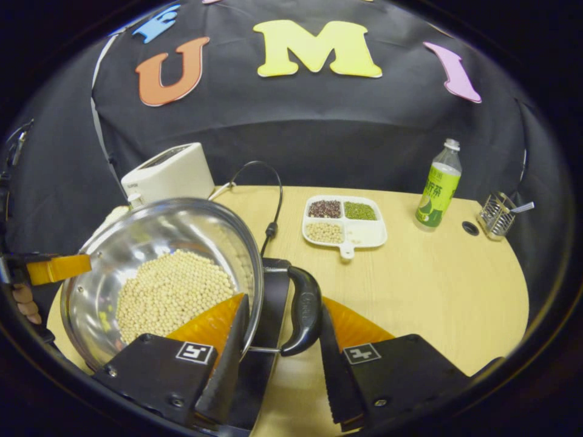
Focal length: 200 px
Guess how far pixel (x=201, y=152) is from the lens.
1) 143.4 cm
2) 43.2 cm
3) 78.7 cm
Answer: 2
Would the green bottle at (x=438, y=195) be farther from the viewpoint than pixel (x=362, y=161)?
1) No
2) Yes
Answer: 1
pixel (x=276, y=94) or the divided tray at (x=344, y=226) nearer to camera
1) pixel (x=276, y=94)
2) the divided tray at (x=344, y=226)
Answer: 2
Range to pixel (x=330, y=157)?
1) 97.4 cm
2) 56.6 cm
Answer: 2
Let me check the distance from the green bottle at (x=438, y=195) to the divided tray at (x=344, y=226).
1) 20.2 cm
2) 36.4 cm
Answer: 1
